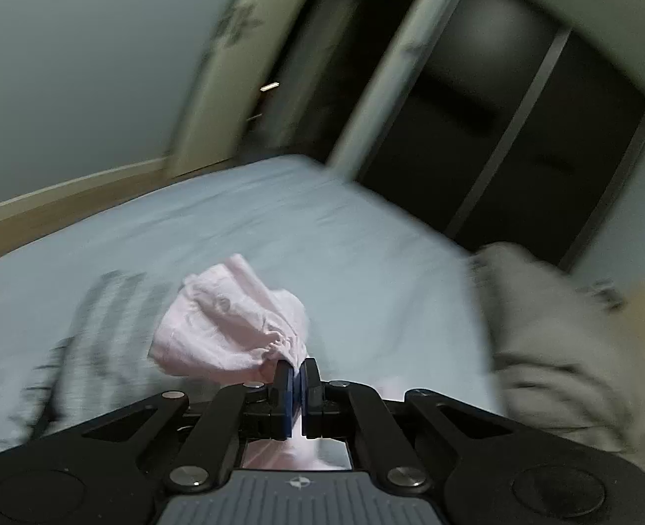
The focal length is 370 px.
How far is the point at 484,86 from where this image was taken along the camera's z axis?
6.918 ft

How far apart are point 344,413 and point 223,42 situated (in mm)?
2018

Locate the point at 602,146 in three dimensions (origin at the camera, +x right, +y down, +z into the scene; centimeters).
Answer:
(200.9, -84.2, 199.2)

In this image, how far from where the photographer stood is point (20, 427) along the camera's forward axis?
0.829 feet

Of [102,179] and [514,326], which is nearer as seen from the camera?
[514,326]

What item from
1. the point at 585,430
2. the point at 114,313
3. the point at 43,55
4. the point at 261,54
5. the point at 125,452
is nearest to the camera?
the point at 125,452

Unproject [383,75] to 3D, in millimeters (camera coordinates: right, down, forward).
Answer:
(414, -1225, 2194)

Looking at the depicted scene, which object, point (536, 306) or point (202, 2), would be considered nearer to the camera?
point (536, 306)

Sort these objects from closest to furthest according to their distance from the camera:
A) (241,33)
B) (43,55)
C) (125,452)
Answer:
1. (125,452)
2. (43,55)
3. (241,33)

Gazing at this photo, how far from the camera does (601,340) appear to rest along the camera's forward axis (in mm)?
828

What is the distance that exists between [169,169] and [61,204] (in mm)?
750

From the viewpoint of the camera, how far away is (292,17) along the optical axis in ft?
6.878

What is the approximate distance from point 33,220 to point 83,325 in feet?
3.906

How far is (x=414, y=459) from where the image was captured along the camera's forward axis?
0.207ft

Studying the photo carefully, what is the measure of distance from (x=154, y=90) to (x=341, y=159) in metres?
1.342

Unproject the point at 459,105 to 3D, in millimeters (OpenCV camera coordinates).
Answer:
(922, -1047, 2207)

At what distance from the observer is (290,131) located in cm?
358.8

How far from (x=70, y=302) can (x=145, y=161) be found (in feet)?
5.294

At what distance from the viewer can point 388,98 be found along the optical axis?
2.250m

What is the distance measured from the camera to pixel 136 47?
4.021 ft

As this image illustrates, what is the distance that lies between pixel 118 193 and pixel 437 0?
7.476 ft

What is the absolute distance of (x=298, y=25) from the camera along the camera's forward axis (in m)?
3.071

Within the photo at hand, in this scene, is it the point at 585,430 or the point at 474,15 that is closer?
the point at 585,430
